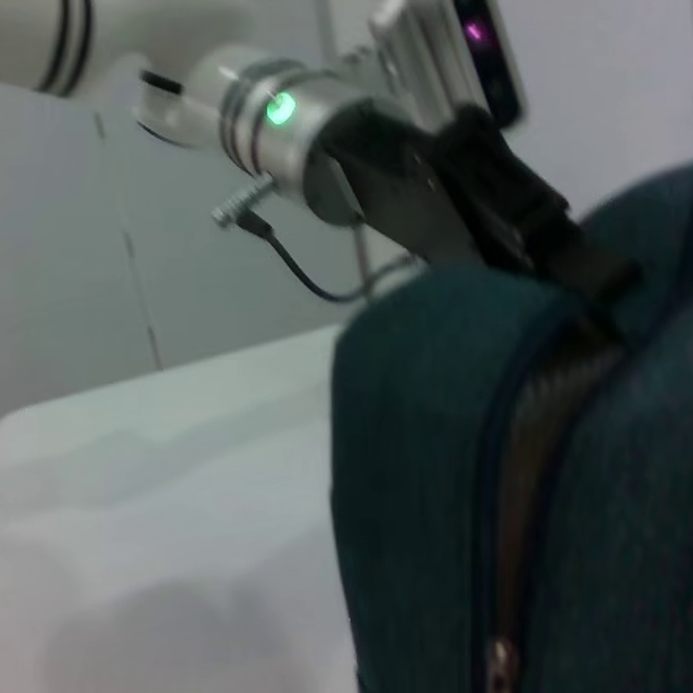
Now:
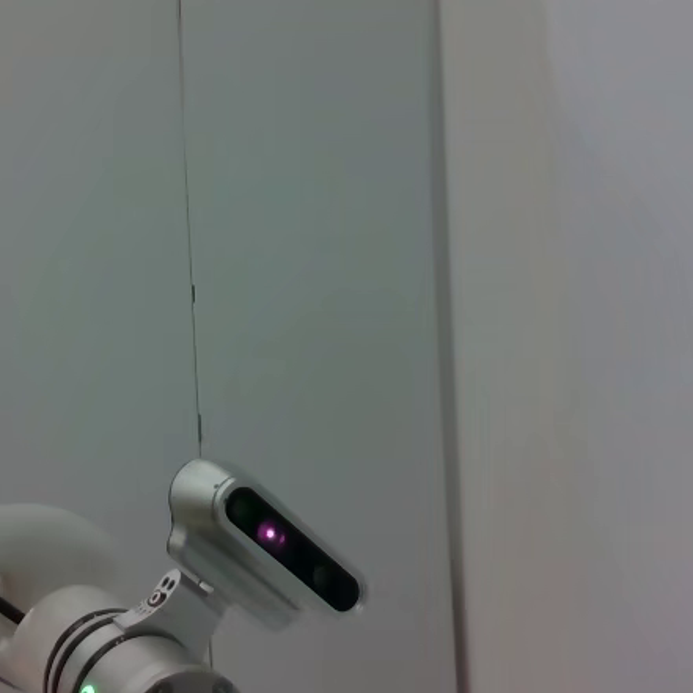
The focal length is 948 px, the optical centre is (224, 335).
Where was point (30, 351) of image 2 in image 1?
out of view
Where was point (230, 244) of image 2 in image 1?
out of view
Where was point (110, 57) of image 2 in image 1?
out of view
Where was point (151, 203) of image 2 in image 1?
out of view
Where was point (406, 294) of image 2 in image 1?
out of view
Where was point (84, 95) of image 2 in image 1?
out of view
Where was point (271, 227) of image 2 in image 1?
out of view
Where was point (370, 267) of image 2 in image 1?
out of view
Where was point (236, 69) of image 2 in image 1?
out of view
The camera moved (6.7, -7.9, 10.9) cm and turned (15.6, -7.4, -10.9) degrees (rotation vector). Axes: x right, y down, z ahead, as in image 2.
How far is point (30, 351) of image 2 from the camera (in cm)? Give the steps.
In image 1: out of view, so can't triangulate
Depth ≈ 147.8 cm
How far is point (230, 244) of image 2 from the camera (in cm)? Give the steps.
In image 1: out of view, so can't triangulate
Depth ≈ 141.5 cm
